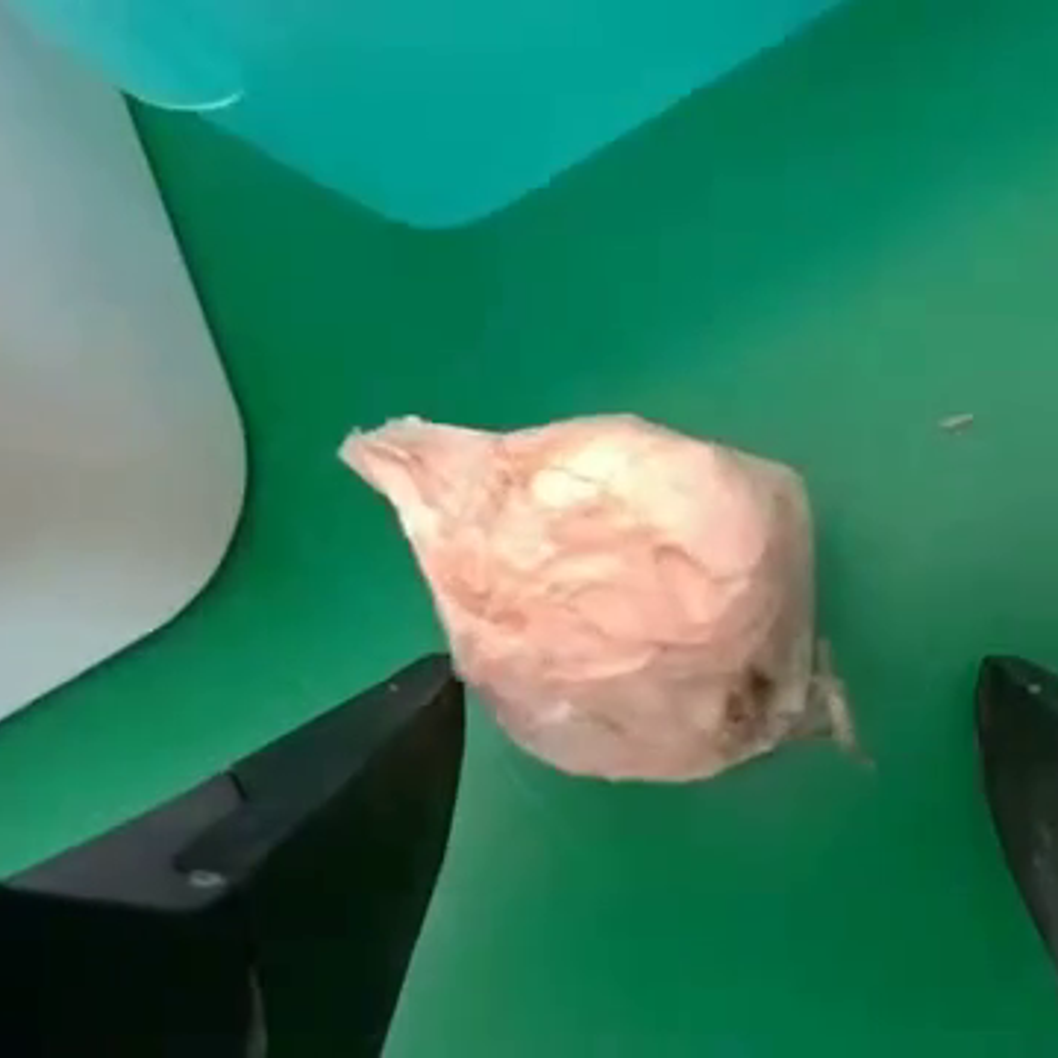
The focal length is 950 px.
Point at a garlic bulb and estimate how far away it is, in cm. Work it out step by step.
Position in the image: (612, 589)
Edges: (564, 423), (634, 780)
Size in the image = √((634 − 564)² + (780 − 423)²) = 364 px
Actual size ≈ 3.8 cm
Depth = focal length × actual size / size in the image = 950 × 3.8 / 364 = 9.9 cm
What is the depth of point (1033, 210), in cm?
11.9
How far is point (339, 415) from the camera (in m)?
0.14
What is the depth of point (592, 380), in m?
0.13
